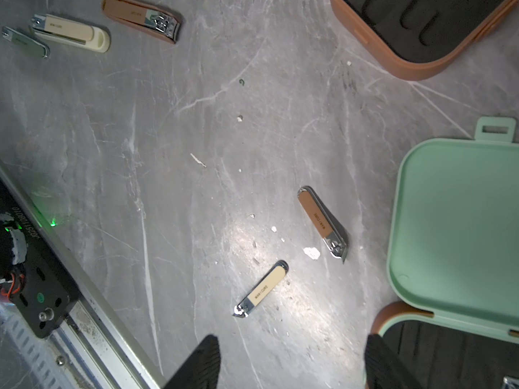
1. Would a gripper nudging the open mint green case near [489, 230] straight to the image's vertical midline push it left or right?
left
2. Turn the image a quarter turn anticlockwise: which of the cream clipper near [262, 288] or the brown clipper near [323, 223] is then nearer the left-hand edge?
the brown clipper
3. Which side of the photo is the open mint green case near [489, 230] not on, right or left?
left
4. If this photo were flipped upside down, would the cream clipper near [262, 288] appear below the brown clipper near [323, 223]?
no
